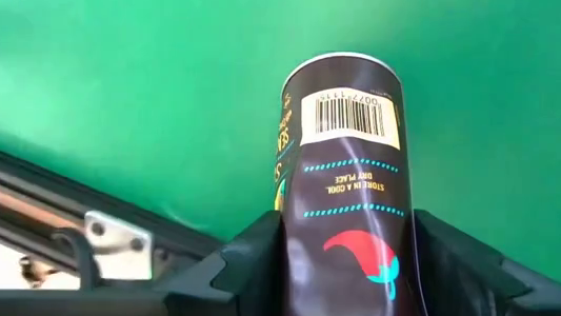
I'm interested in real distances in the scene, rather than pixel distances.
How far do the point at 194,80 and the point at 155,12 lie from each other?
4.0cm

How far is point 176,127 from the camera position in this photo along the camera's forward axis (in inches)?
8.27

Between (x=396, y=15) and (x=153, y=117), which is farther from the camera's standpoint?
(x=153, y=117)

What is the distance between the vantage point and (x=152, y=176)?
23.0 cm

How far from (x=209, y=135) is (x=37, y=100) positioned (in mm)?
127

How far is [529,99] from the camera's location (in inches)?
5.63

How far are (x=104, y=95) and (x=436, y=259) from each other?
0.696ft

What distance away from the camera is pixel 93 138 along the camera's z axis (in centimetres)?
23.5

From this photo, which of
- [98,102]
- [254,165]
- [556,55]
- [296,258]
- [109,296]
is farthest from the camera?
[98,102]

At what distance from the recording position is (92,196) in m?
0.245

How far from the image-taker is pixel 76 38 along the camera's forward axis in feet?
0.690

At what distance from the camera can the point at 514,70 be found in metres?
0.141

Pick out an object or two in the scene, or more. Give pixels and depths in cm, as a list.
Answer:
- green counter [514, 101]: 14.5 cm
- dark spice jar [340, 197]: 8.8 cm
- metal bracket [115, 244]: 23.0 cm

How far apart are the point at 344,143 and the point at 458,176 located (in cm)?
10.1

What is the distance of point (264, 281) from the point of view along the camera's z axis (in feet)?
0.259

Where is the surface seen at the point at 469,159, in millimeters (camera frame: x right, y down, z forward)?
(93, 1, 160)

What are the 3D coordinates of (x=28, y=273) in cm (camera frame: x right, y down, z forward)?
(-22.4, 10.3, 31.6)

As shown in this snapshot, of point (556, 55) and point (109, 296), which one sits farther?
point (556, 55)
